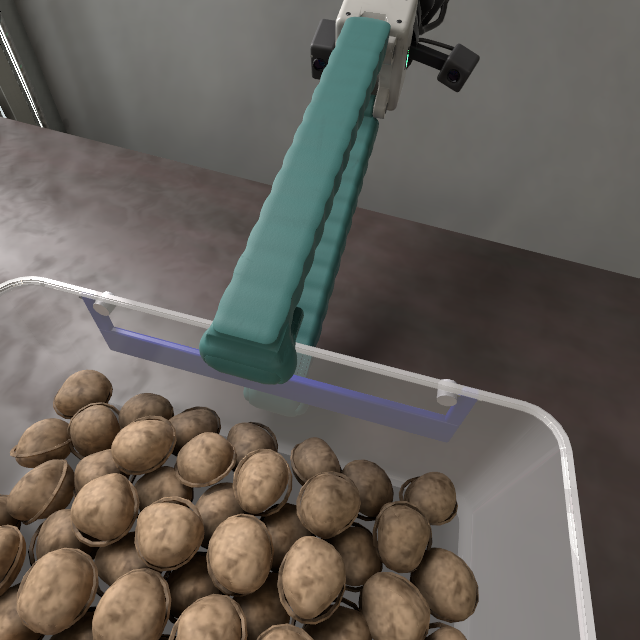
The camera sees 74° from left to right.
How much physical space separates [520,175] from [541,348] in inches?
24.15

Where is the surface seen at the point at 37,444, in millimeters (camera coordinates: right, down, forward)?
(-182, 80, 271)

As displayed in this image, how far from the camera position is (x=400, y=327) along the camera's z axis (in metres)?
0.398

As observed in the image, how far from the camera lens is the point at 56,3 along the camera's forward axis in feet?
3.071

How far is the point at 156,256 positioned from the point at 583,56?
758 millimetres

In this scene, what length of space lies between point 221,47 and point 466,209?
63.4cm

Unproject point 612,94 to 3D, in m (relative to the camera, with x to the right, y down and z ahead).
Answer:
(0.502, -0.387, 0.722)

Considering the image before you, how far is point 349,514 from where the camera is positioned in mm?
243

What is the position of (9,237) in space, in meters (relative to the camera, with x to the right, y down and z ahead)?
(-0.329, -0.087, 0.446)

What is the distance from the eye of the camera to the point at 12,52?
3.025 feet

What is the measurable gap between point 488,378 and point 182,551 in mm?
272

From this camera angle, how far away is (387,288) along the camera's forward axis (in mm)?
431

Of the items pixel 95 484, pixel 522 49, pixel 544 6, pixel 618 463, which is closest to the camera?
pixel 95 484

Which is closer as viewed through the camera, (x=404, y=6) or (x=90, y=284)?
(x=404, y=6)

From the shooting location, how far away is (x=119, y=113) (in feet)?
3.580

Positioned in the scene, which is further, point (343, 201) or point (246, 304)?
point (343, 201)

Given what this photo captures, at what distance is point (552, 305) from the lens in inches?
16.89

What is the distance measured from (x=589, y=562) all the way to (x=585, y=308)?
0.248m

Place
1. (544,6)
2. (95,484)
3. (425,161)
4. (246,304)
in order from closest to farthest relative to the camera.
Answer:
(246,304) → (95,484) → (544,6) → (425,161)

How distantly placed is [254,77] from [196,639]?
3.220ft

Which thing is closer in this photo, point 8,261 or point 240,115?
point 8,261

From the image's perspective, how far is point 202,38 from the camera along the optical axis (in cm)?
88.5

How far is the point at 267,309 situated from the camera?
0.656ft
